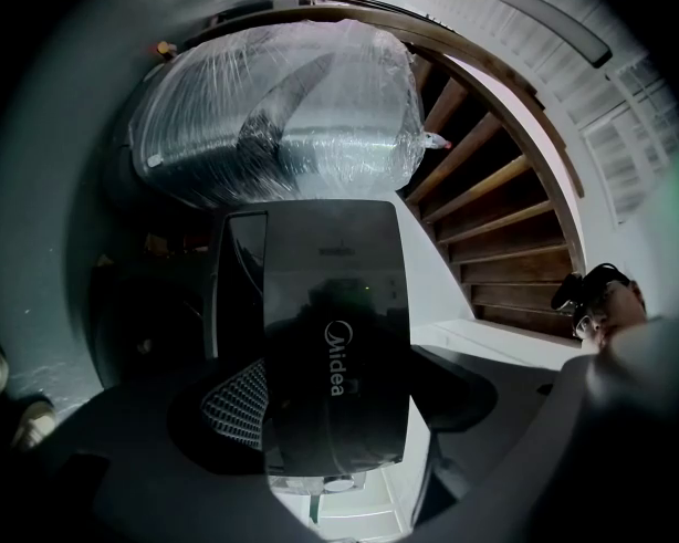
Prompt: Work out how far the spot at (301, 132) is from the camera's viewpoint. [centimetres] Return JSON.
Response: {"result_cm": 32.4}

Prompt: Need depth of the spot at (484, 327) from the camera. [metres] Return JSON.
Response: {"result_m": 1.346}

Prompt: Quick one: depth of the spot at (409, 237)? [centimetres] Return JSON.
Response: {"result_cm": 164.4}

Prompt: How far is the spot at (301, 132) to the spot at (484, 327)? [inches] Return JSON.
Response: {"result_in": 82.2}

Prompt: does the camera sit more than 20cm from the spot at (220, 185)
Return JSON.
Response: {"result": true}

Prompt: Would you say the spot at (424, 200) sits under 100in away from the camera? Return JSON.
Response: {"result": true}

